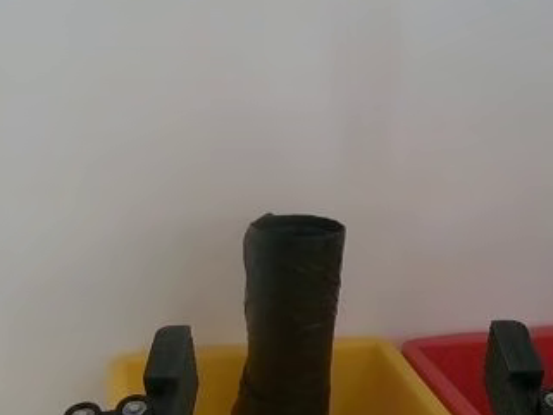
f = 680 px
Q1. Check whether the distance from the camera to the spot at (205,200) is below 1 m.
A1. yes

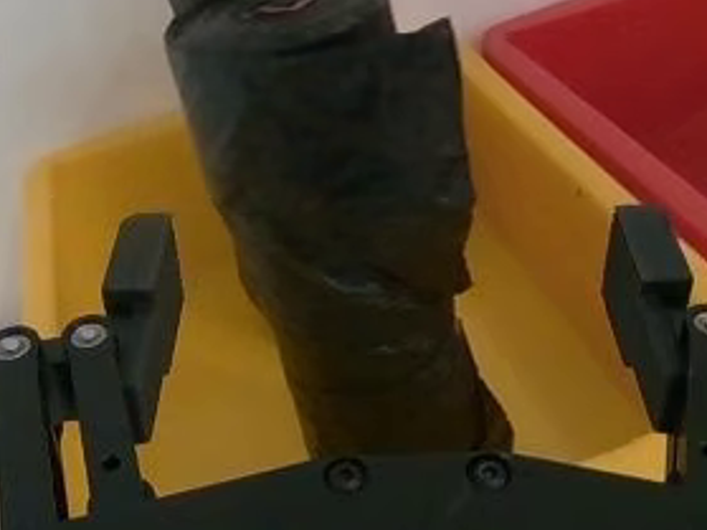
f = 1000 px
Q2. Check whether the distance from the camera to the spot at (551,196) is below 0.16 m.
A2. no

